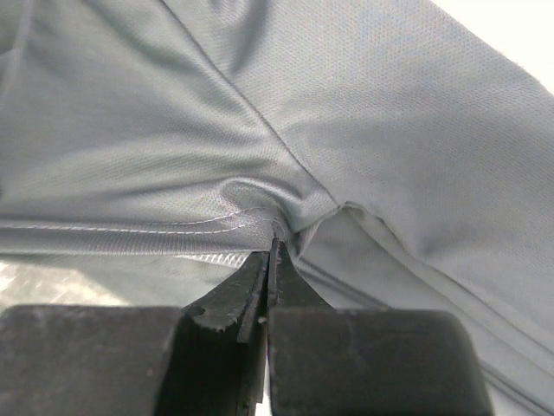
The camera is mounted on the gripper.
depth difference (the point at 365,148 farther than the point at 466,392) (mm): 121
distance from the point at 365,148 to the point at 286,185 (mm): 39
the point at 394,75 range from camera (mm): 136
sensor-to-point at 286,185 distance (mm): 158
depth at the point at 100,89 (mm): 164
